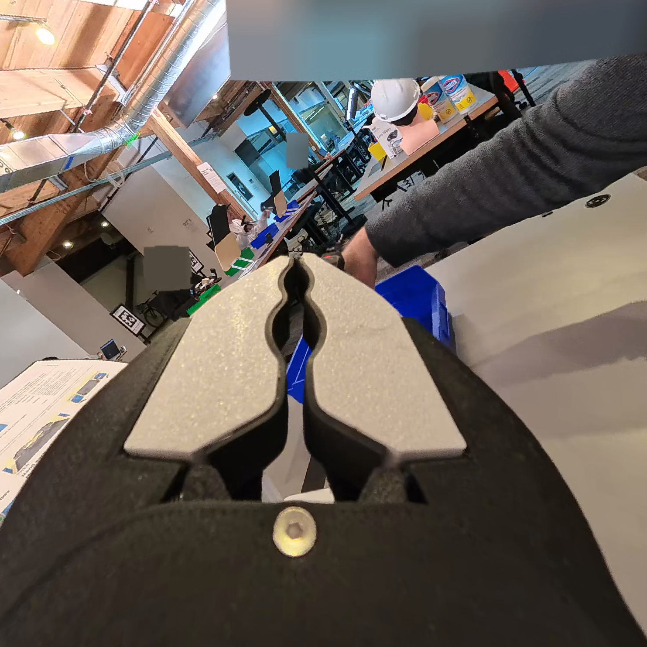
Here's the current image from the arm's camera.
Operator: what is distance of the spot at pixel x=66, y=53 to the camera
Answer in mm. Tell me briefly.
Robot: Roughly 3164 mm.
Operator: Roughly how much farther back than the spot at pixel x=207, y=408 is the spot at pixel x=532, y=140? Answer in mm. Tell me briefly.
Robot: About 349 mm further away.
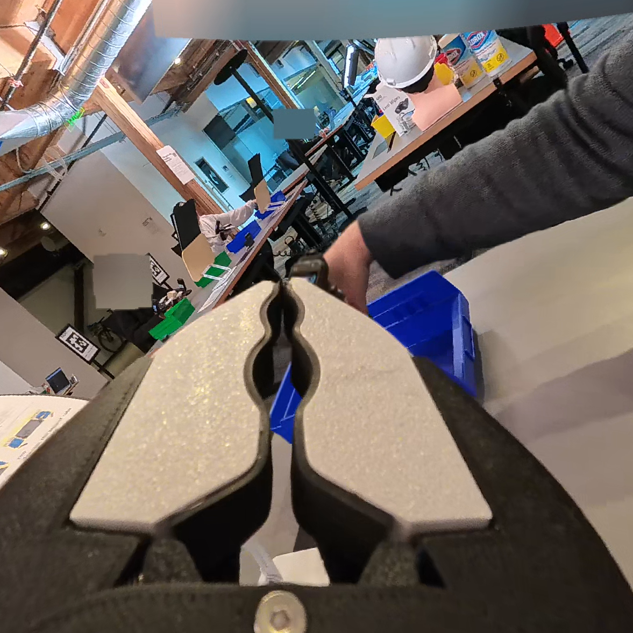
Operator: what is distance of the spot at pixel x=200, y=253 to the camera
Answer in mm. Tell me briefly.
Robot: Roughly 2955 mm.
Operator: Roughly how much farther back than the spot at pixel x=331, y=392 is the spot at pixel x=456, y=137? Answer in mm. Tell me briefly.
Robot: About 1812 mm further away.
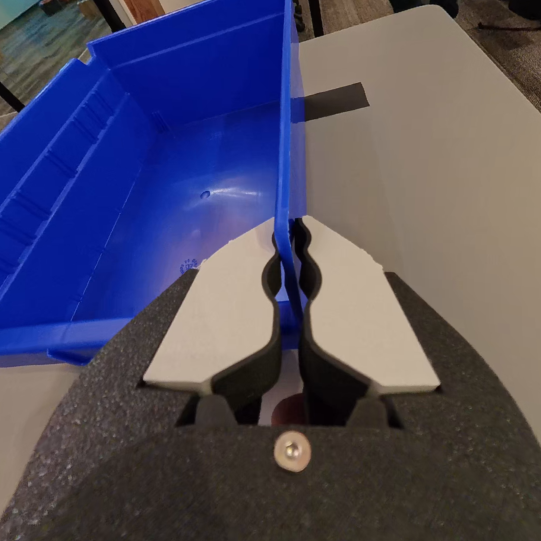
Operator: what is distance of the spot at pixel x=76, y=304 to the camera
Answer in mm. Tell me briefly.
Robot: Roughly 249 mm.
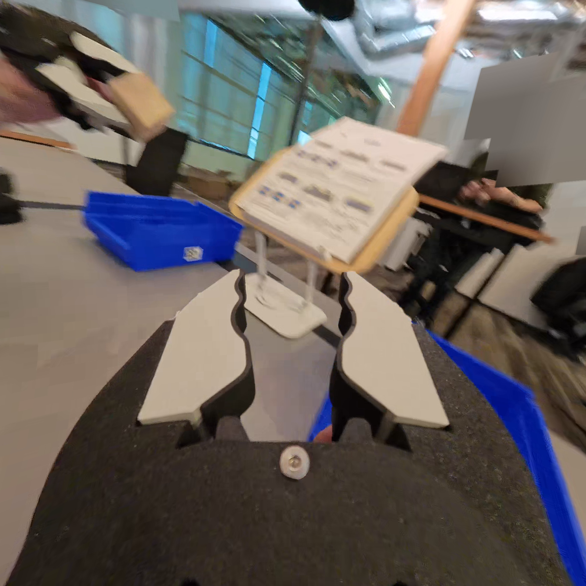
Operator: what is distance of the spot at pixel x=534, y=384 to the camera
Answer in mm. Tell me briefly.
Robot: Roughly 2185 mm.
